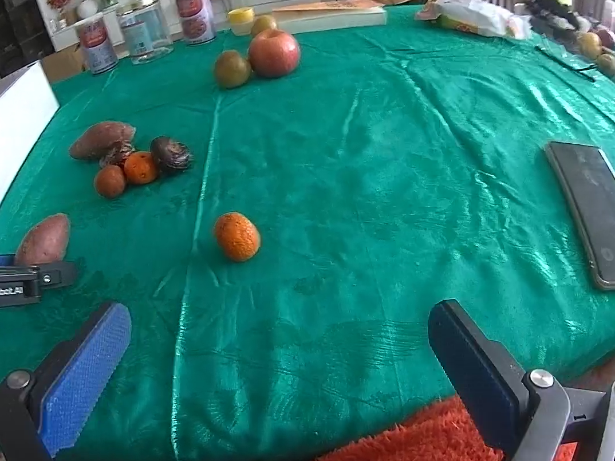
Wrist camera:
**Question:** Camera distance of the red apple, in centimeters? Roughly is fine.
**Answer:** 41 cm

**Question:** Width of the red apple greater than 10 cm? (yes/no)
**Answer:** no

